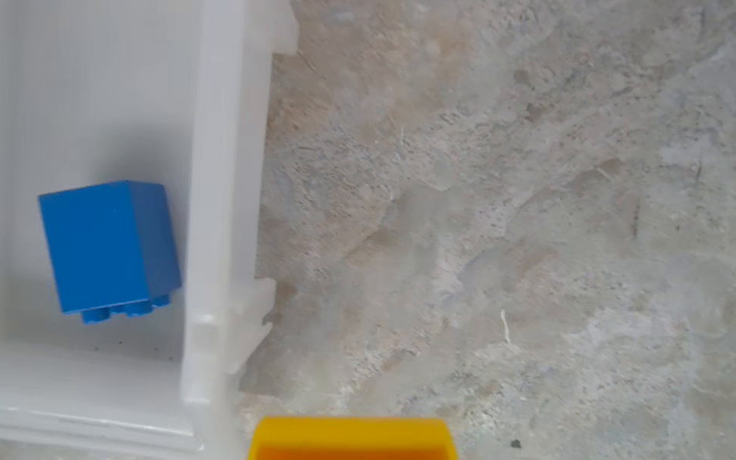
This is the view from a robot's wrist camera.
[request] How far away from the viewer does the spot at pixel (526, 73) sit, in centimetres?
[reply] 19.8 centimetres
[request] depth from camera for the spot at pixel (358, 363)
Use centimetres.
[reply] 20.3 centimetres
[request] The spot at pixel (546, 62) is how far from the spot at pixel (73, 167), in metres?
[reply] 0.185 metres
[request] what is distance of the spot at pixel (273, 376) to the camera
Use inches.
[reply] 8.1 inches
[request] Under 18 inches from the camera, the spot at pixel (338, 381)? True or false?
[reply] true
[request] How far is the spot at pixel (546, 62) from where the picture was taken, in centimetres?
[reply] 19.8 centimetres
